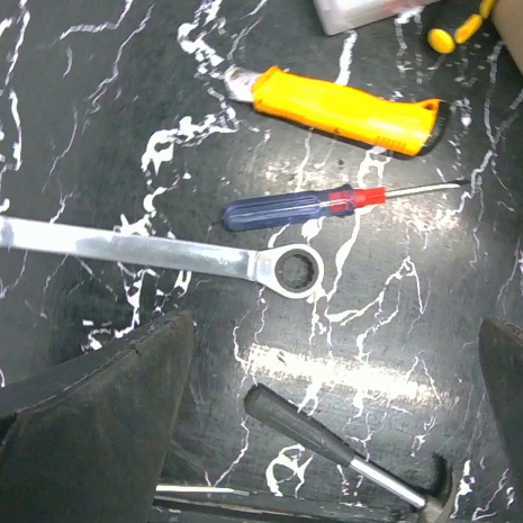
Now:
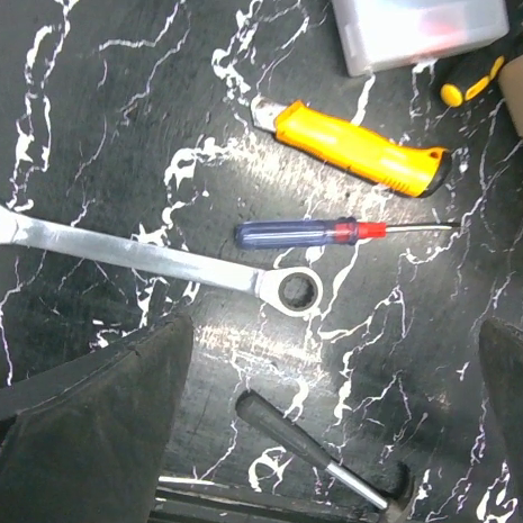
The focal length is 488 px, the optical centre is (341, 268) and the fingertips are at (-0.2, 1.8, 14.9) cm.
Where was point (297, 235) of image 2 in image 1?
[289, 210]
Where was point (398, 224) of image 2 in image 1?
[400, 188]
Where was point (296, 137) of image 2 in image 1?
[275, 104]
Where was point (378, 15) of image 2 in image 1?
out of view
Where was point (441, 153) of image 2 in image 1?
[437, 104]
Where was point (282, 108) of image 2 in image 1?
[258, 76]
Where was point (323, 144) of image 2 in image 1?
[305, 108]
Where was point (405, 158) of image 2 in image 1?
[397, 113]
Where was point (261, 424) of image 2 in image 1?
[273, 420]
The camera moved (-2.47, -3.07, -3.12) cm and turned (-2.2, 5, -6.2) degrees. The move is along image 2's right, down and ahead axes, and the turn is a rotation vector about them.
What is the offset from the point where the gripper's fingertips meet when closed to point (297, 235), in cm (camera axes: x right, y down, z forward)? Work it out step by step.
Match in image 1: (289, 210)
Lens distortion: small
Without the rotation = (289, 210) rotated by (2.2, -5, 6.2) degrees = (253, 182)
Parallax in y = 182 - 235 = -53 px
Pixels from centre = 182 - 268 = -86 px
Depth = (focal length * move down - pixels from centre * move ahead) / parallax = (488 * (-3.07) - (-86) * (-3.12)) / (-53) = (-1498.16 - 268.32) / (-53) = -1766.48 / (-53) = 33.3 cm
Right of the camera = (x - centre x) * depth / focal length = (297 - 341) * 33.3 / 488 = -3.0 cm
Down from the camera = (y - centre y) * depth / focal length = (235 - 268) * 33.3 / 488 = -2.3 cm
From the fingertips = (right, down, depth) - fingertips = (-3.0, -2.3, 33.3) - (-0.2, 1.8, 14.9) = (-2.8, -4.1, 18.4) cm
Is that point where the fingertips would close? no
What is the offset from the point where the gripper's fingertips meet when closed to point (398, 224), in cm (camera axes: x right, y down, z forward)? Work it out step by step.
Match in image 1: (400, 188)
Lens distortion: small
Without the rotation = (400, 188) rotated by (2.2, -5, 6.2) degrees = (367, 174)
Parallax in y = 174 - 224 = -50 px
Pixels from centre = 174 - 268 = -94 px
Depth = (focal length * move down - pixels from centre * move ahead) / parallax = (488 * (-3.07) - (-94) * (-3.12)) / (-50) = (-1498.16 - 293.28) / (-50) = -1791.44 / (-50) = 35.8 cm
Right of the camera = (x - centre x) * depth / focal length = (398 - 341) * 35.8 / 488 = 4.2 cm
Down from the camera = (y - centre y) * depth / focal length = (224 - 268) * 35.8 / 488 = -3.2 cm
From the fingertips = (right, down, depth) - fingertips = (4.2, -3.2, 35.8) - (-0.2, 1.8, 14.9) = (4.4, -5.0, 20.9) cm
Is that point where the fingertips would close? no
